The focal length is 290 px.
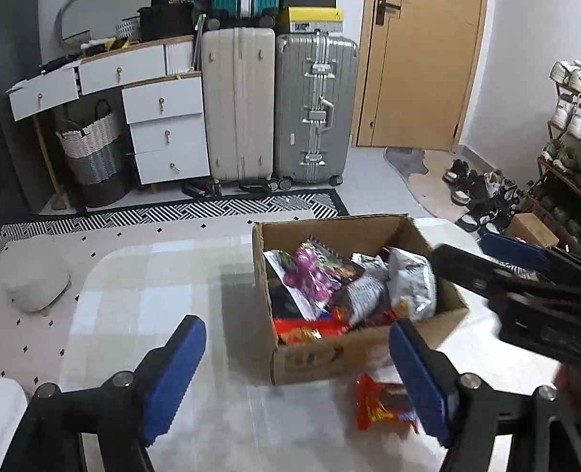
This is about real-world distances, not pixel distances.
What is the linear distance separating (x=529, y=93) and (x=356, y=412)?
8.489 feet

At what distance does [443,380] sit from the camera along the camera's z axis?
3.10 inches

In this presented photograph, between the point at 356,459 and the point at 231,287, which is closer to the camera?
the point at 356,459

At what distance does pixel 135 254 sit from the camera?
43.9 cm

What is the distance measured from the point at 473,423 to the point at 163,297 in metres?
0.392

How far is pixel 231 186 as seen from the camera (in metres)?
1.642

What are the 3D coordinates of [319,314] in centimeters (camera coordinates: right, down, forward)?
(3.0, 8.1, 29.6)

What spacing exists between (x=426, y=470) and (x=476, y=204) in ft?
6.016

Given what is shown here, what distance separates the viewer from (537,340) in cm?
9.6

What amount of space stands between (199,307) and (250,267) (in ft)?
0.330

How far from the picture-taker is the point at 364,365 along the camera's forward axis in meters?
0.291

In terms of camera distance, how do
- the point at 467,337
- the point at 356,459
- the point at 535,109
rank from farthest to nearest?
the point at 535,109 > the point at 467,337 > the point at 356,459

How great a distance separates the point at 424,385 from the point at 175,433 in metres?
0.270

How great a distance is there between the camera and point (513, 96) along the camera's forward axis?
1708 mm

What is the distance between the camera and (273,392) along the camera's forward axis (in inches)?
11.11

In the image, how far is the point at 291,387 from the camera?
288mm

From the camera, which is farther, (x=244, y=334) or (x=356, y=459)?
(x=244, y=334)

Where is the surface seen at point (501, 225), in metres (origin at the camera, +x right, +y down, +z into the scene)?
(1.303, -0.074, 1.477)

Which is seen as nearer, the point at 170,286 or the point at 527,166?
the point at 170,286

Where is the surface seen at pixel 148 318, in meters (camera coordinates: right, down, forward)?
(-0.189, 0.108, 0.344)

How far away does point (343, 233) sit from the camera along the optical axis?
36.5cm

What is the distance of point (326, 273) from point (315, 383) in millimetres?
124

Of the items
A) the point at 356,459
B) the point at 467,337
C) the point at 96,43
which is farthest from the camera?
the point at 96,43
